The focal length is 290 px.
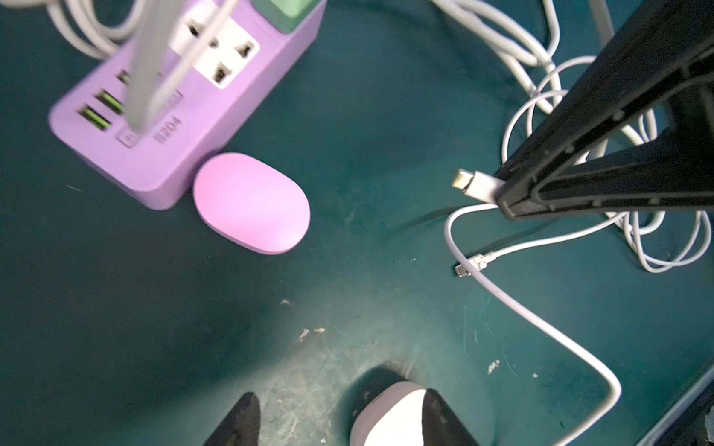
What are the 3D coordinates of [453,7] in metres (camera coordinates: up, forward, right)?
(0.146, 0.219, 0.069)

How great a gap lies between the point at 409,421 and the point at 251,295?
107mm

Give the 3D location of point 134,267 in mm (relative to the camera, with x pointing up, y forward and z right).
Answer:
(-21, 135, -111)

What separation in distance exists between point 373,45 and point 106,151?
0.176 metres

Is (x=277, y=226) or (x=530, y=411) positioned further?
(x=530, y=411)

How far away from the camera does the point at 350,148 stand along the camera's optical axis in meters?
0.192

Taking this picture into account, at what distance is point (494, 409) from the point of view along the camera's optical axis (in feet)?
0.674

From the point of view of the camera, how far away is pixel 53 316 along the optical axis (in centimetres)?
12.0

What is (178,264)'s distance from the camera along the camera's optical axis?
0.143m

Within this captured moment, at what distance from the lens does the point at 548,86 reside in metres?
0.272

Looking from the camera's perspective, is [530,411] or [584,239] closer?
[530,411]

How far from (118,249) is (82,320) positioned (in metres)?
0.033

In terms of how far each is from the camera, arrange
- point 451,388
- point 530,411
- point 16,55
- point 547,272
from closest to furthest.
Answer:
point 16,55 → point 451,388 → point 530,411 → point 547,272

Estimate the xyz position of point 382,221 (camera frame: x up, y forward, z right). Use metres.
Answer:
(0.000, 0.193, 0.016)

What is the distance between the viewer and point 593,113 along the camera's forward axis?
0.102 meters

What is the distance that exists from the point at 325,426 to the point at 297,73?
20.1 cm

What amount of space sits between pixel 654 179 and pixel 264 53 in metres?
0.168

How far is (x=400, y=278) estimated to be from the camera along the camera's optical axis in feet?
0.629

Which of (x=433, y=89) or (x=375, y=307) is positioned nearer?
(x=375, y=307)

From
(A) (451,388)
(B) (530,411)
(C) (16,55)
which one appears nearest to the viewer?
(C) (16,55)

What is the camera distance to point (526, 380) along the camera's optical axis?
0.723 ft

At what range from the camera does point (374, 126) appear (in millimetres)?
202

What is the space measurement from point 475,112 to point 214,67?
0.194 m
